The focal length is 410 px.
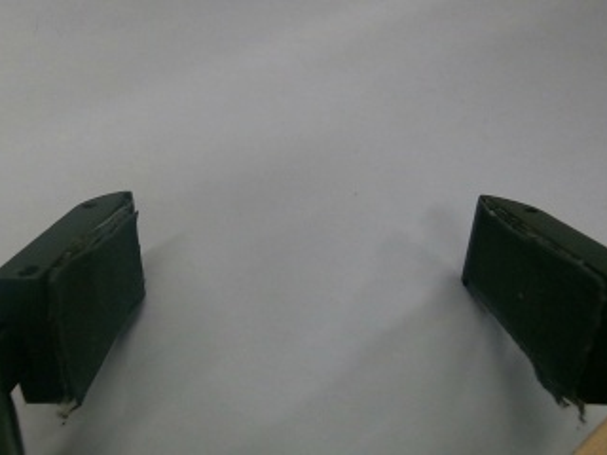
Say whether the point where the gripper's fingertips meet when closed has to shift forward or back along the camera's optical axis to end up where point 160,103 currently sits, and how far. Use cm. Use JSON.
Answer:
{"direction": "forward", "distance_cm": 2.8}

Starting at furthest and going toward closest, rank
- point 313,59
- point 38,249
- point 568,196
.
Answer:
point 313,59, point 568,196, point 38,249

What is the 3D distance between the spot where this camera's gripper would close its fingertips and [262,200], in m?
0.014

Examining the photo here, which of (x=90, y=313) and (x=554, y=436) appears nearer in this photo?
(x=90, y=313)

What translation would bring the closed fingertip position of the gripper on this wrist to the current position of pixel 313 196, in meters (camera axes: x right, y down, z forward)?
(0.005, -0.004, 0.011)

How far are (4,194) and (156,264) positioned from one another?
0.052 metres

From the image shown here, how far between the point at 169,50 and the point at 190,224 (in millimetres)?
81

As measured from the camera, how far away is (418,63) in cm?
15.8

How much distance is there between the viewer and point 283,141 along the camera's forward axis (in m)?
0.130

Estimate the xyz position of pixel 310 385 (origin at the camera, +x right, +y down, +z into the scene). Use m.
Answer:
(0.001, 0.035, 0.090)

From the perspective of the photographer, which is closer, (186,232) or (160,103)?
(186,232)

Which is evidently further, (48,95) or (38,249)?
(48,95)

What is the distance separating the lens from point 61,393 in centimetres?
6.0

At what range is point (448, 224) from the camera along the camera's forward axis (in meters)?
0.117

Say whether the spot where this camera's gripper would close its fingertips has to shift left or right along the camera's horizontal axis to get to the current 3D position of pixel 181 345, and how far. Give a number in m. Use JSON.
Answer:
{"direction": "left", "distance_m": 0.026}

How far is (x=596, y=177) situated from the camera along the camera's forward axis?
0.132m

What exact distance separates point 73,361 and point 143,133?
3.35 inches

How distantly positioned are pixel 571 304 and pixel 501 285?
16 mm

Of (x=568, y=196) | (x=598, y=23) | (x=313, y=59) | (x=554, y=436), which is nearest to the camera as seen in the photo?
(x=554, y=436)

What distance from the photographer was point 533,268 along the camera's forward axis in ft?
0.238

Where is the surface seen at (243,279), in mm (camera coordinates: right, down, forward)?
(-15, 13, 103)

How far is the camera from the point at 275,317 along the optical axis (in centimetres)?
9.8

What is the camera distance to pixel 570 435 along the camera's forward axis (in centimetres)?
8.8

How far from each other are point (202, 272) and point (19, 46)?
123 mm

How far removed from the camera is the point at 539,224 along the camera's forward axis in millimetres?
76

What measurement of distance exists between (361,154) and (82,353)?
0.311 feet

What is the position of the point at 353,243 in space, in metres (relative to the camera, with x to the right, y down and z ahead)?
(0.013, 0.004, 0.111)
